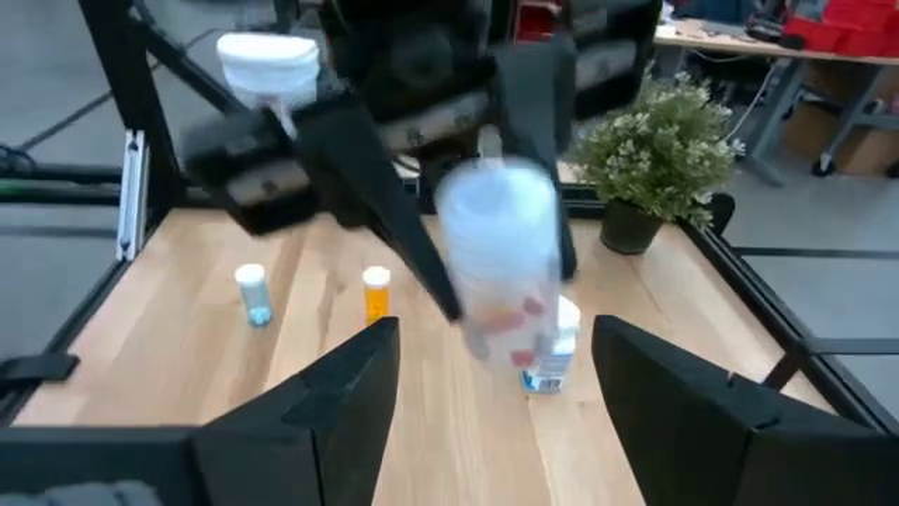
From the fingertips, the distance to the bottle at <499, 260> comes to 0.7 inches.
